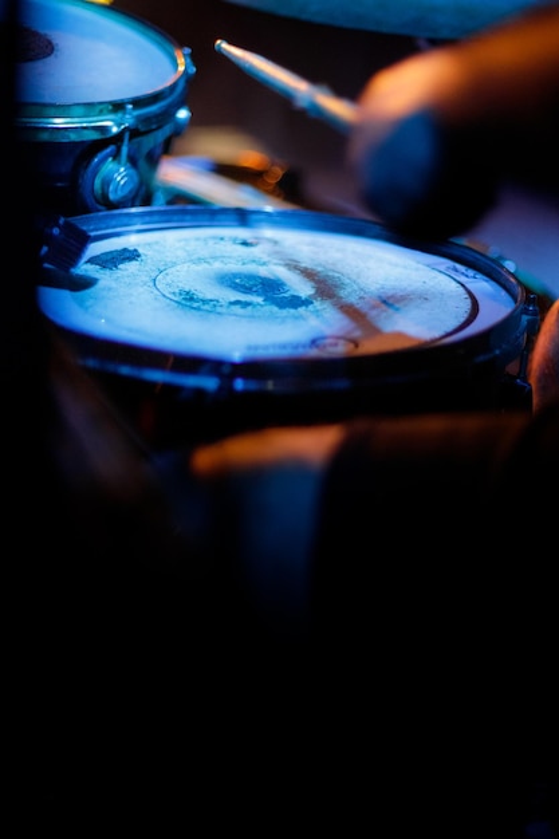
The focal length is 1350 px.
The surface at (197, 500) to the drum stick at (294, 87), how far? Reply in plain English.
Straight-line distance, the surface at (197, 500) to the drum stick at (294, 87): 32.3 cm.
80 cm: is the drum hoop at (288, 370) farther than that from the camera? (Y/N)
Y
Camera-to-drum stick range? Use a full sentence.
The estimated depth of the drum stick from the camera is 102.2 cm.
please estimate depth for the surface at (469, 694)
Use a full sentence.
The depth at the surface at (469, 694) is 97.2 cm.
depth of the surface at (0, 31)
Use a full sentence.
Seen from the camera, the surface at (0, 31) lies at a depth of 83.9 cm.
